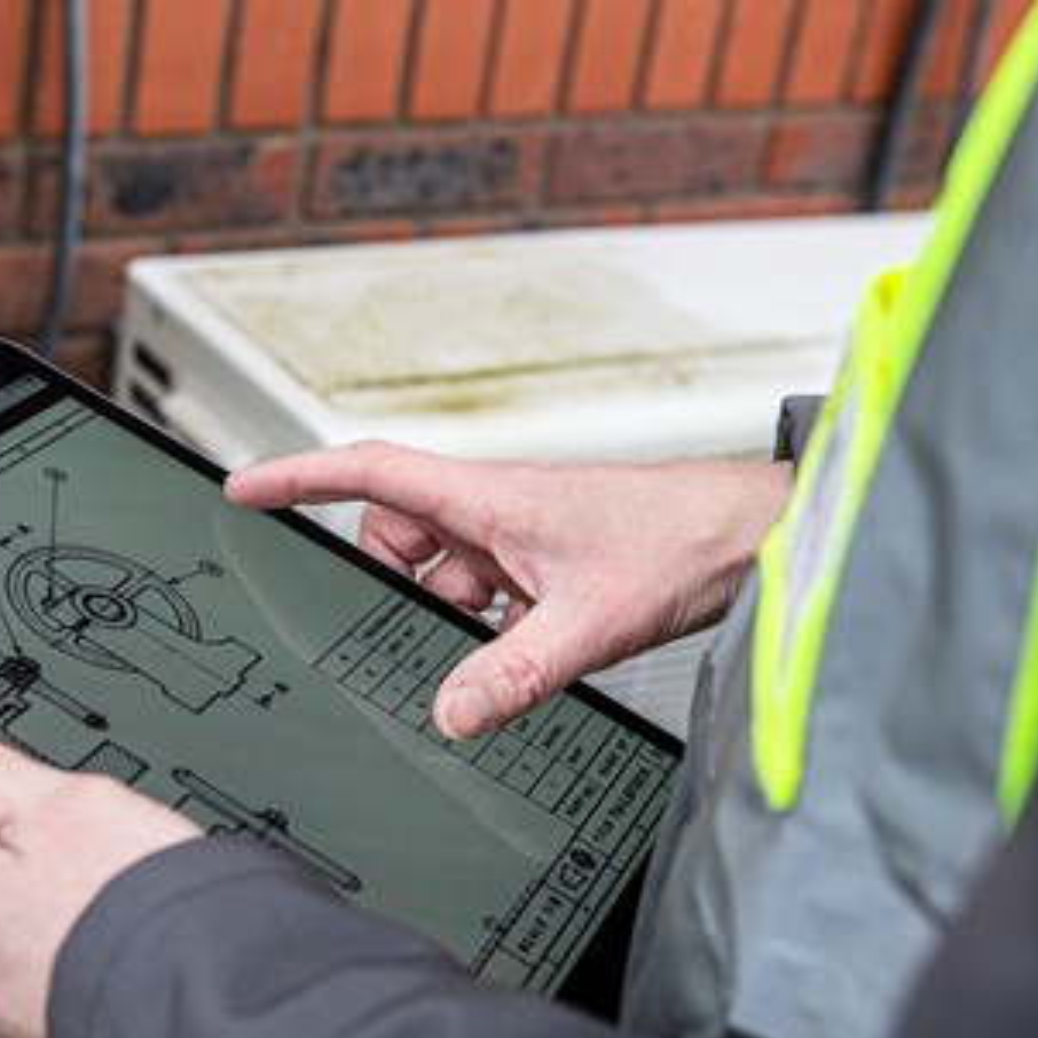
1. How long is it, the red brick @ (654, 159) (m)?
About 0.20m
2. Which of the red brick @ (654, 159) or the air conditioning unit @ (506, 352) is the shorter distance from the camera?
The air conditioning unit
